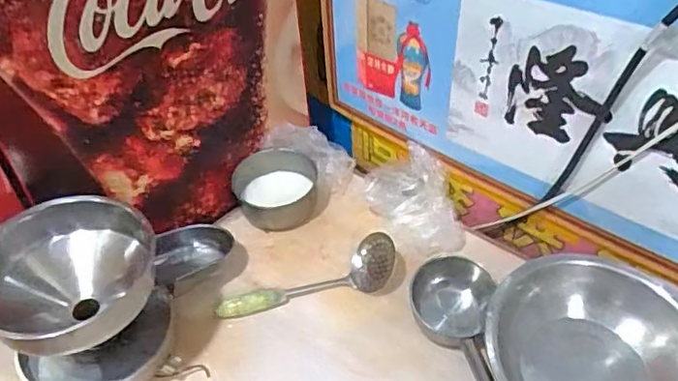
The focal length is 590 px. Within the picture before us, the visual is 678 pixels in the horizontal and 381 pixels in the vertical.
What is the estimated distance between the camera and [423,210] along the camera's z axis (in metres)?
1.194

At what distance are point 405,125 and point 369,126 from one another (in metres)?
0.126

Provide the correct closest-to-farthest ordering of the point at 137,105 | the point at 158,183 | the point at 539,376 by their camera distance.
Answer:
the point at 539,376
the point at 137,105
the point at 158,183

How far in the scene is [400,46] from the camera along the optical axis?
1117mm

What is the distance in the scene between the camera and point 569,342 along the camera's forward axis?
0.899 metres

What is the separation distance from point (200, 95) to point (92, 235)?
0.310 m

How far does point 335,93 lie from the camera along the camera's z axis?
1.323 m

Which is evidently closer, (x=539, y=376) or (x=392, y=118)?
(x=539, y=376)

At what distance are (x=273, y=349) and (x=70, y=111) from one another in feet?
1.667

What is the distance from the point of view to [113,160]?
3.348ft

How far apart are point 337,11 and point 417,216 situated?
0.452m

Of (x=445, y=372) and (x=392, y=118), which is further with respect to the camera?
(x=392, y=118)

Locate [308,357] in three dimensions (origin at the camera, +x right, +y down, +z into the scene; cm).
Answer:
(-5.1, 28.0, 99.2)

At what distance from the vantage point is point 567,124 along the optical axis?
961mm

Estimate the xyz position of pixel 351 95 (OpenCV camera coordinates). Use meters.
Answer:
(0.026, -0.208, 1.291)

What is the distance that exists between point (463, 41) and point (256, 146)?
18.84 inches

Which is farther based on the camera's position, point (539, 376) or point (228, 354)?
point (228, 354)

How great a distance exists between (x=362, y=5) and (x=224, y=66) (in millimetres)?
279

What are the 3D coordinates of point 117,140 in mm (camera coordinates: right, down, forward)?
(-375, -84, 1004)

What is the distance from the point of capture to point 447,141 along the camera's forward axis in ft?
3.717

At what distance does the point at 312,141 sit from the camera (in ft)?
4.129

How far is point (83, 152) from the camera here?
0.988 m

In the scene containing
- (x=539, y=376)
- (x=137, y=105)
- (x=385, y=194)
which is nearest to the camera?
(x=539, y=376)
